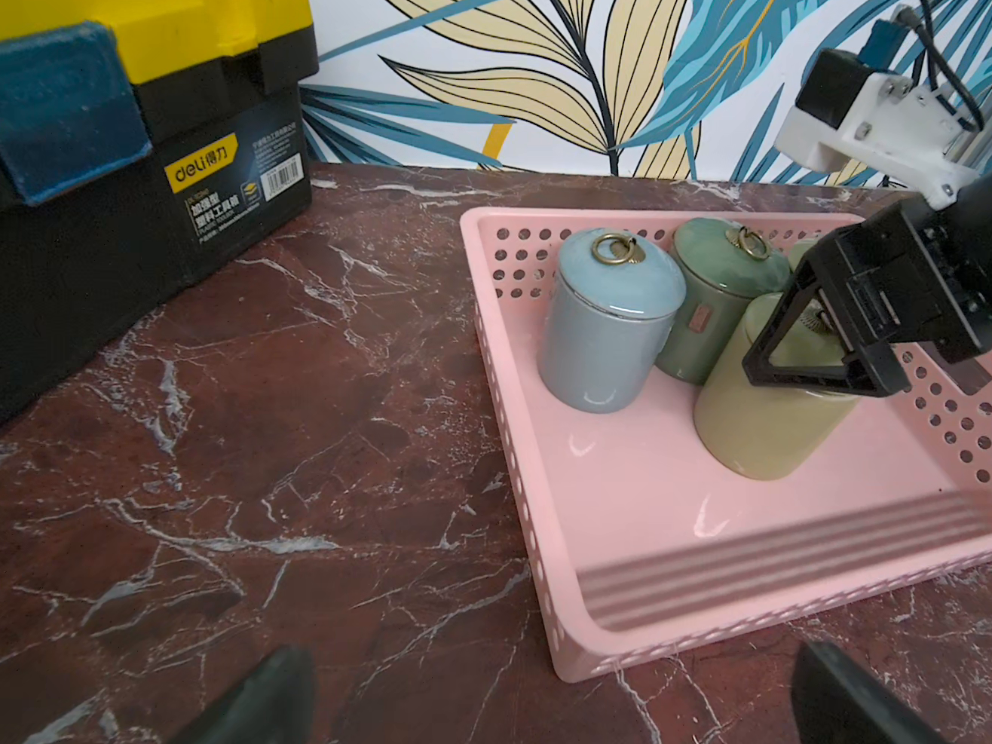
To guide a person at the camera from the blue canister at [603, 335] to the olive canister at [760, 420], do I say go left or right? -> Right.
If the picture were mirrored top-to-bottom, would the green canister at [714, 296] then sit nearer the bottom edge than the olive canister at [760, 420]? -> Yes.
When pixel columns are numbered from the left, which object has the smaller column index, the blue canister at [603, 335] or the olive canister at [760, 420]? -> The blue canister.
Measuring the green canister at [714, 296]'s sideways offset from the gripper along the camera's right-to-left axis, is it negative or positive? -> Negative.
